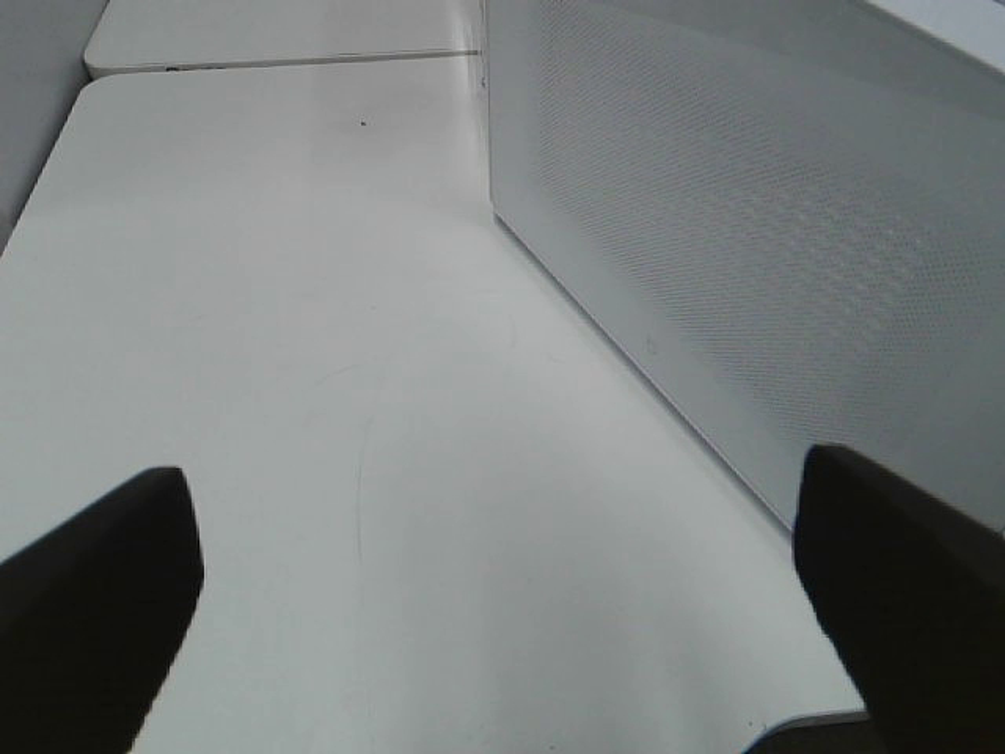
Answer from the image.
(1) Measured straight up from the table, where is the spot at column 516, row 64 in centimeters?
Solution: 12.9 centimetres
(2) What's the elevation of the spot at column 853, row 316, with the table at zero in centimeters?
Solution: 14.2 centimetres
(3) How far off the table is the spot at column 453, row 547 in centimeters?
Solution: 0.0 centimetres
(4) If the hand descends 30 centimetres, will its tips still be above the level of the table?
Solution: no
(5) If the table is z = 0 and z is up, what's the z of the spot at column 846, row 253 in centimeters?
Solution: 16.2 centimetres
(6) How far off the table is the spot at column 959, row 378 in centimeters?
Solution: 14.9 centimetres
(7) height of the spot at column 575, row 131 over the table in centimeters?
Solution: 12.0 centimetres
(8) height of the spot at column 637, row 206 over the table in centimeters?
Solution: 10.9 centimetres
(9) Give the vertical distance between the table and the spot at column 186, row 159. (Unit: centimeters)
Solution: 0.0 centimetres
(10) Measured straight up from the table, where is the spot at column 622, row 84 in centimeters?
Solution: 16.3 centimetres
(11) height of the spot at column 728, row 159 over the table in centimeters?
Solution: 16.5 centimetres
